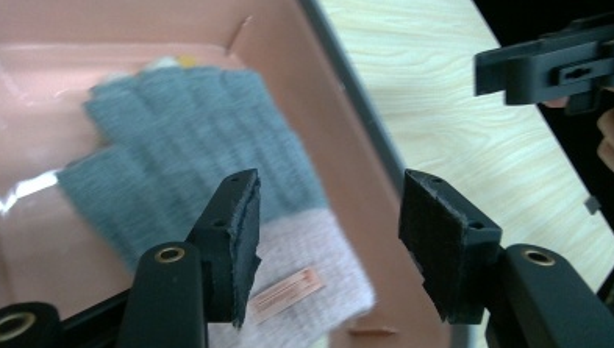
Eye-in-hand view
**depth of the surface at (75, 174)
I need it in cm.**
14.6 cm, roughly.

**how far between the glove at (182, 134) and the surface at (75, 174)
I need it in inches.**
Approximately 1.9 in.

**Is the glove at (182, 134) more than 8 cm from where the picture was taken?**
yes

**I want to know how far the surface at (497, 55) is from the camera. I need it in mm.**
Around 192 mm.

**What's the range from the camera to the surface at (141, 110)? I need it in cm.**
16.6 cm.

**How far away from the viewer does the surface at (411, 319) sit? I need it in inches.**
About 8.0 in from the camera.

